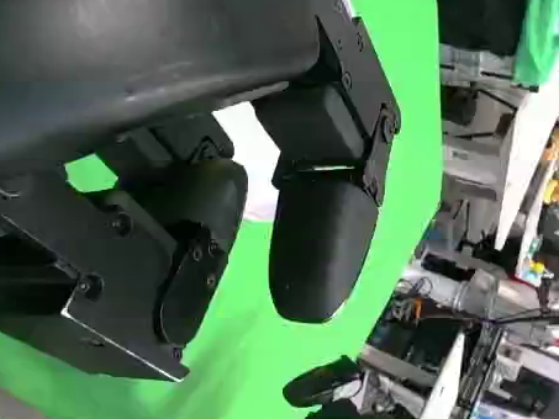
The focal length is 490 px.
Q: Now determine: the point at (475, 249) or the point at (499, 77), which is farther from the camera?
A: the point at (475, 249)
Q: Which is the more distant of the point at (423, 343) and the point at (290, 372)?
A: the point at (423, 343)
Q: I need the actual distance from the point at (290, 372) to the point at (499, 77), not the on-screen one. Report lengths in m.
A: roughly 0.809 metres
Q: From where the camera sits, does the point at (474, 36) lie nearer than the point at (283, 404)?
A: nope
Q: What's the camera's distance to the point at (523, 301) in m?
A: roughly 2.622 metres
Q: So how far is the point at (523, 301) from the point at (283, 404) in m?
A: roughly 2.491 metres
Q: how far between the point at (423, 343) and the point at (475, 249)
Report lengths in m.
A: roughly 0.830 metres
